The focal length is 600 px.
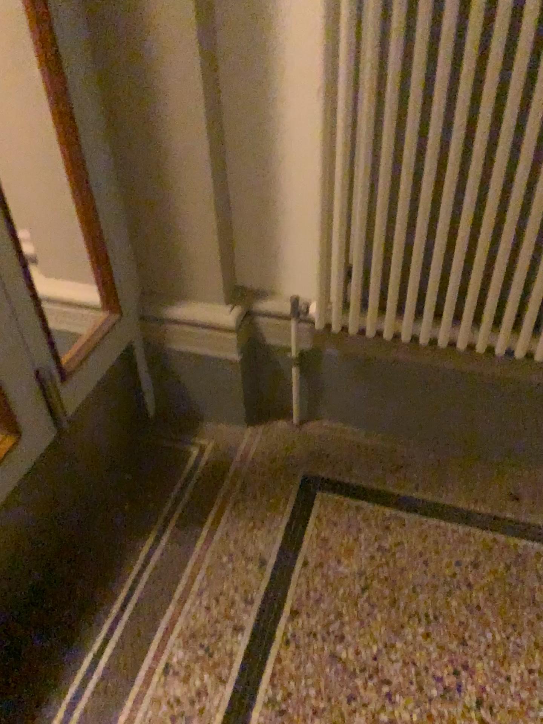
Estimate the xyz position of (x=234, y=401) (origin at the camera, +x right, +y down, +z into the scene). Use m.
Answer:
(-0.11, 0.15, 1.88)

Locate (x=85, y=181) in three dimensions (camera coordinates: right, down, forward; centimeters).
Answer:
(-46, -43, 150)

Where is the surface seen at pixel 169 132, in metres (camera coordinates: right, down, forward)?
(-0.24, -0.53, 1.44)

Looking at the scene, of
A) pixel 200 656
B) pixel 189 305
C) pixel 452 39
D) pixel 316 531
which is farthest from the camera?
pixel 189 305

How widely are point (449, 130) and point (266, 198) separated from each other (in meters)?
0.53

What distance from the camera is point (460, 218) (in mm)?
1371

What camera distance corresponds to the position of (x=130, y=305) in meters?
1.69

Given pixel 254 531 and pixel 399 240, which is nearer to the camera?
pixel 399 240

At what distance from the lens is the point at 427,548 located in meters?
1.54

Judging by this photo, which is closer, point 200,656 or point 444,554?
point 200,656

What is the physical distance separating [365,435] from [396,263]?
0.59 meters

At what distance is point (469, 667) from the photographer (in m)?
1.32

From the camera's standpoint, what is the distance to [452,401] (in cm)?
175

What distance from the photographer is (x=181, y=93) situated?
136cm

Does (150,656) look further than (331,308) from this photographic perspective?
No

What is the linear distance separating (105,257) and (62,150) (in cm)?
29

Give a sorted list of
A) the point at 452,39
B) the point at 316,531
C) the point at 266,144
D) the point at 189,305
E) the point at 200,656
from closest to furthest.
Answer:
the point at 452,39
the point at 200,656
the point at 266,144
the point at 316,531
the point at 189,305

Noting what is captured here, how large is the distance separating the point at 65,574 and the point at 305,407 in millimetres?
846

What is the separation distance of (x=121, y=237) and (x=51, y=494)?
68 cm

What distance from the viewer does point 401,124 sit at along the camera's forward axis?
125 centimetres

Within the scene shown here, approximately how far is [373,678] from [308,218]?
1.11 metres

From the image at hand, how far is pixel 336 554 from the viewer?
154cm

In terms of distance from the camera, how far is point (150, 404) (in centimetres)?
196
